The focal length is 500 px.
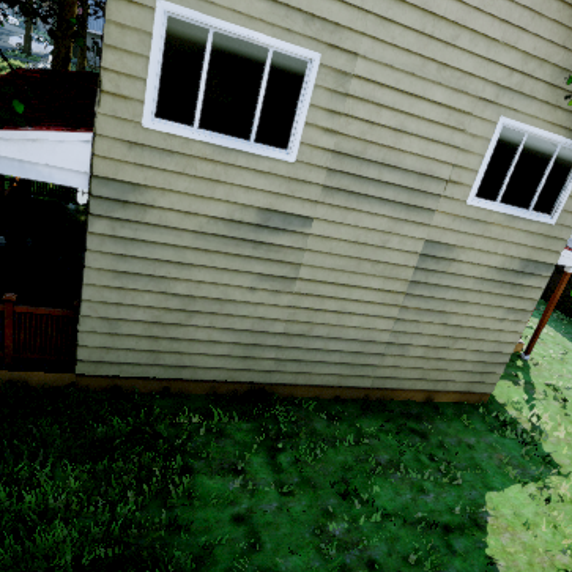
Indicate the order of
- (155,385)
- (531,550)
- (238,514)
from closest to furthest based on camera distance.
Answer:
(238,514) → (531,550) → (155,385)

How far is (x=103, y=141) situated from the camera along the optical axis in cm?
655

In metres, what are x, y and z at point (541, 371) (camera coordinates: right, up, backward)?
(6.82, -2.28, -12.69)

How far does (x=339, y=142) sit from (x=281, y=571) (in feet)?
18.4

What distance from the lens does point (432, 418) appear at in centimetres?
941

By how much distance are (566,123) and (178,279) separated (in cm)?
661

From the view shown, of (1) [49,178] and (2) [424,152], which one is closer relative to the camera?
(1) [49,178]

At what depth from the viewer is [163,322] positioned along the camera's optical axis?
25.4 feet

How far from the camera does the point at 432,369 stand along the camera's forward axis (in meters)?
9.58

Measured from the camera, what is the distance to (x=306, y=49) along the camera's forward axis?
661 centimetres

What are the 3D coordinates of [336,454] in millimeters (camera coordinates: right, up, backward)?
(821, -2702, -7819)

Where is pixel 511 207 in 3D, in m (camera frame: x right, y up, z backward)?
(3.89, 1.33, -8.42)

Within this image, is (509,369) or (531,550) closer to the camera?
(531,550)

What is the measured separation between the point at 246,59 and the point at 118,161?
2043 mm

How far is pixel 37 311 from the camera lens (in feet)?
24.4

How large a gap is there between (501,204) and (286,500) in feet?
19.3

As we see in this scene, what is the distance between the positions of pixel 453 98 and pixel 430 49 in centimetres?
76

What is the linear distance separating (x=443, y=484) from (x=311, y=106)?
238 inches

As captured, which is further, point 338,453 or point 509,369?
point 509,369

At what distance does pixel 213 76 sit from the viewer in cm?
657

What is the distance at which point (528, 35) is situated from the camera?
23.6 feet

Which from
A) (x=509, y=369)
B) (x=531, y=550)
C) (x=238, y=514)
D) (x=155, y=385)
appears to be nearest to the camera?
(x=238, y=514)

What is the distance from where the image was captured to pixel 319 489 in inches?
277
